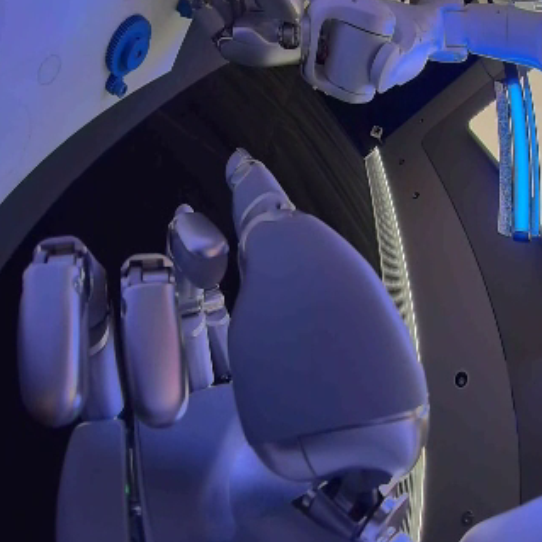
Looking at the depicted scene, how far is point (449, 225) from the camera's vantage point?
1499 millimetres

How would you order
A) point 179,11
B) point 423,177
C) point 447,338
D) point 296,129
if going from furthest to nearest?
point 423,177 > point 296,129 > point 447,338 > point 179,11

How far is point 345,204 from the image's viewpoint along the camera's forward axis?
5.561 feet

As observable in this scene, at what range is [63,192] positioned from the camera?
0.781 ft

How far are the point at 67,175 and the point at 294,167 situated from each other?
119.6cm

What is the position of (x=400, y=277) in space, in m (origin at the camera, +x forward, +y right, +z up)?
(1.646, 1.007, -0.055)

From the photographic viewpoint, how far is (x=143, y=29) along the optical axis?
16.1cm

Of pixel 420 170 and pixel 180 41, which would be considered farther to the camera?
pixel 420 170

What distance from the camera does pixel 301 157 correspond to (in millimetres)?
1396

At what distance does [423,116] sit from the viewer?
2236 mm

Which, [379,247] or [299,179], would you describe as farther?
[379,247]

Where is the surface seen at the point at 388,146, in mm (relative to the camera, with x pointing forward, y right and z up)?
(2487, 1481, 1198)

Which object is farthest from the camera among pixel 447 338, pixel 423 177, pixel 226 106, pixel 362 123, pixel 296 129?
pixel 362 123

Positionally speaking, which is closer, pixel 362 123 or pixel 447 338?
pixel 447 338

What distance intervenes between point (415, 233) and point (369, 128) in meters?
1.375

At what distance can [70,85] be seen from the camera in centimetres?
13.2

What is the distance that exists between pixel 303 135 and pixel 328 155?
1.146 feet

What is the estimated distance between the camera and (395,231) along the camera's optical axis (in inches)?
74.10

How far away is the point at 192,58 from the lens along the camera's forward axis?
0.390 meters

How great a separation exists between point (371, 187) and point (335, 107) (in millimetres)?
875

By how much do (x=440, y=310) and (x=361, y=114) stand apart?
6.686 ft

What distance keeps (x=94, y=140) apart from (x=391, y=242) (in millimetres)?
2083

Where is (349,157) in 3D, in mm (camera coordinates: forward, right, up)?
(2250, 847, 953)
